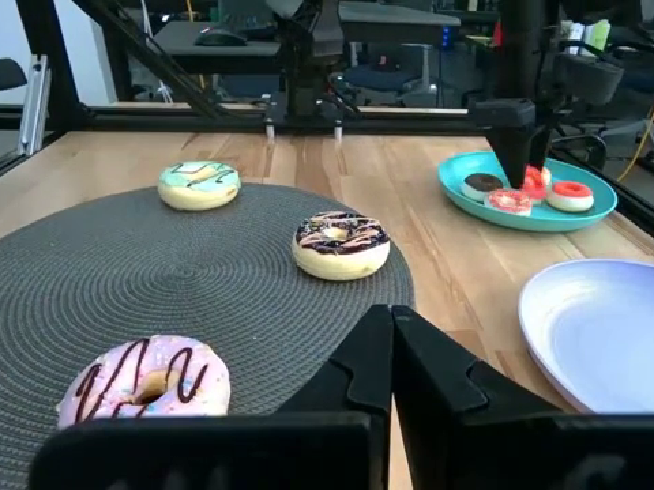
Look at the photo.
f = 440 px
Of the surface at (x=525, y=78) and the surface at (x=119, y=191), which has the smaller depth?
The surface at (x=525, y=78)

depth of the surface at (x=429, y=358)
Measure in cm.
7 cm

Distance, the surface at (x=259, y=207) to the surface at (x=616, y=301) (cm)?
35 cm

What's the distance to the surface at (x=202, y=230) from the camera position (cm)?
45 cm

